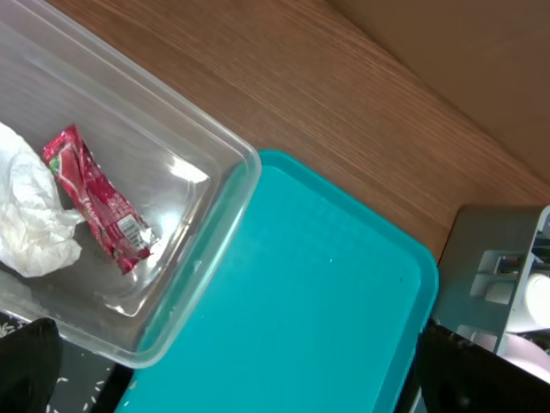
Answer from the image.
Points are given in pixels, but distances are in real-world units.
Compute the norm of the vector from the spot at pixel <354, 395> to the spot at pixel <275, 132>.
approx. 0.316 m
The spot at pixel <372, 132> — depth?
approx. 0.479 m
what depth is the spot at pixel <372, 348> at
approx. 0.454 m
